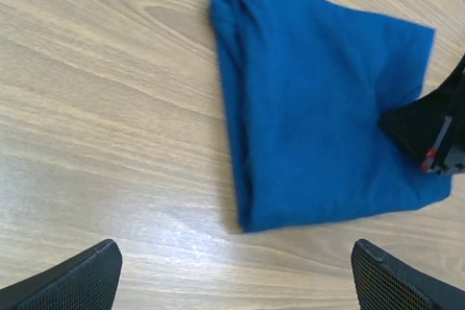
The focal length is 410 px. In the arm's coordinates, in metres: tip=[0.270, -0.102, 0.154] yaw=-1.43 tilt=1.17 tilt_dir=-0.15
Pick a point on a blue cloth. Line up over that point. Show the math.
Blue cloth: pixel (314, 68)
Spot straight below the gripper: (118, 264)
Error right in the image ~ 0.162 m
Error up in the image ~ 0.181 m
Image right, in the arm's axes = (cos(yaw), sin(yaw)) = (cos(-1.43), sin(-1.43)) = (0.140, -0.990)
Image up, in the arm's axes = (-sin(yaw), cos(yaw)) = (0.990, 0.140)
Move = error right * image right + error up * image up = 0.162 * (0.140, -0.990) + 0.181 * (0.990, 0.140) = (0.202, -0.135) m
Target = tip + move = (0.270, -0.102) + (0.202, -0.135) = (0.472, -0.237) m
Distance to move = sqrt(0.202**2 + (-0.135)**2) = 0.243 m
Already lined up (within 0.02 m)? 0.243 >= 0.02, so no
